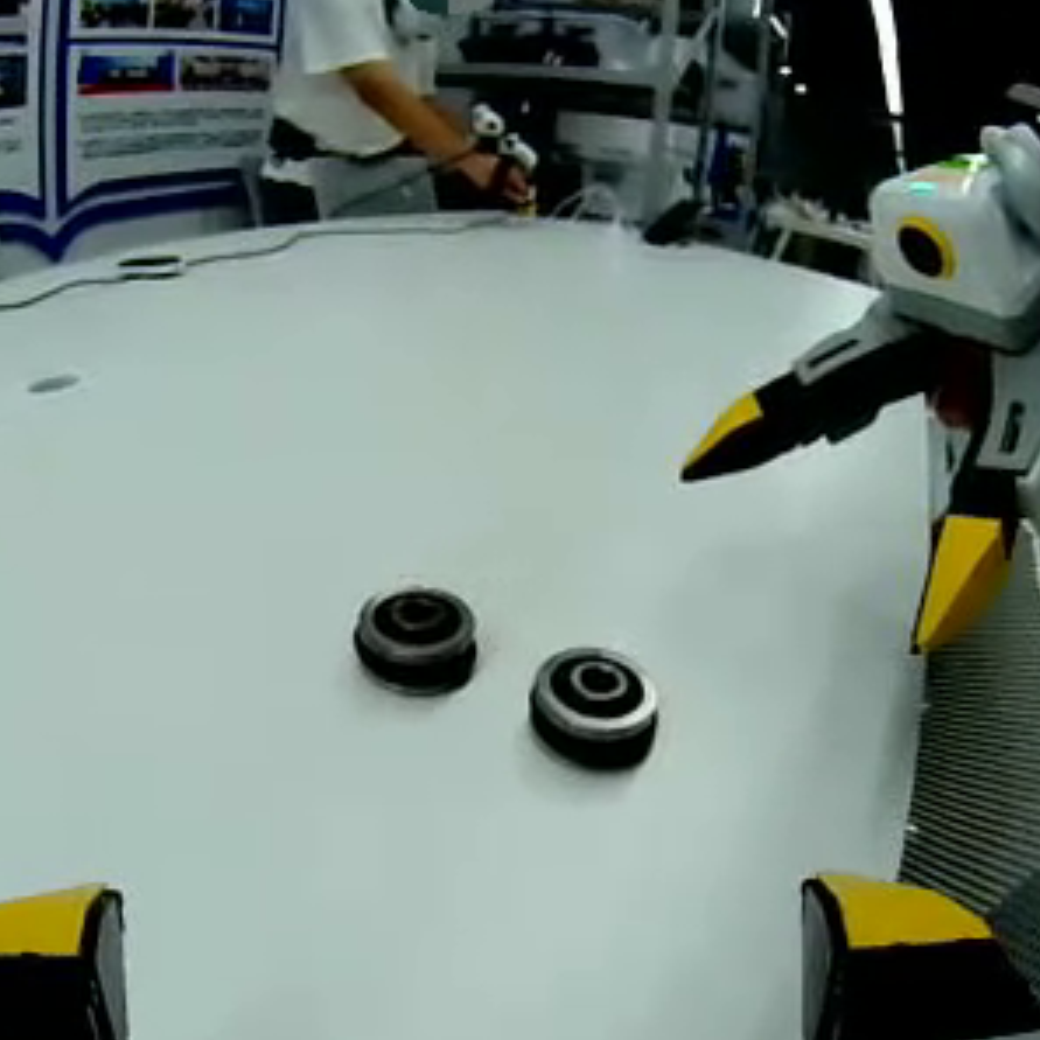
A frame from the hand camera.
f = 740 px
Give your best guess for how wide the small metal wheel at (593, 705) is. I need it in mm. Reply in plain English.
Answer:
The real width of the small metal wheel at (593, 705) is roughly 41 millimeters.
